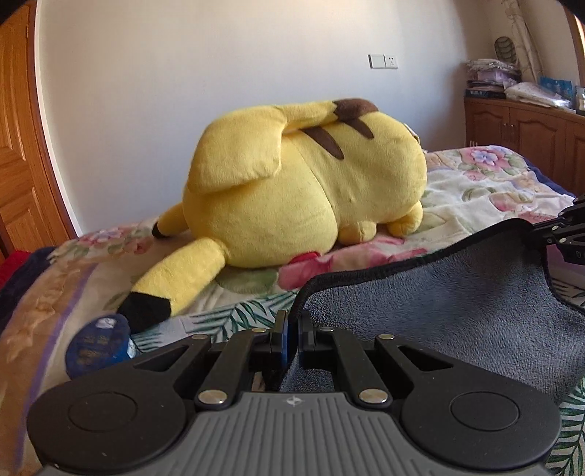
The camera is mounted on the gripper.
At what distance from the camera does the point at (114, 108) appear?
1.008 m
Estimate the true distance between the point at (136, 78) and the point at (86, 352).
1.393 m
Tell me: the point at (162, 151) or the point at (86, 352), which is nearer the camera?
the point at (86, 352)
